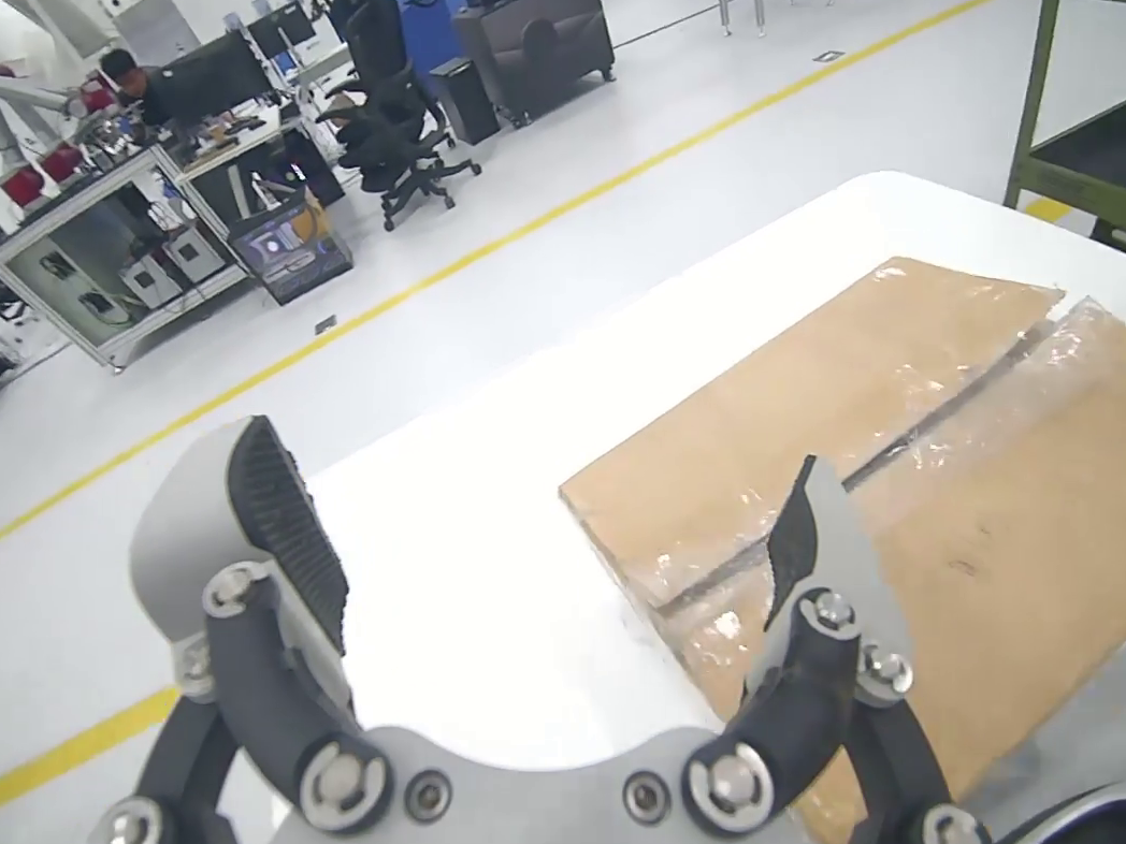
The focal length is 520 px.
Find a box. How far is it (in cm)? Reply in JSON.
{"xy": [1065, 467], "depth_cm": 24.3}
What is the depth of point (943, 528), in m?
0.245
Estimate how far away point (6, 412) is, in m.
3.421
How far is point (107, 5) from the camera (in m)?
4.300
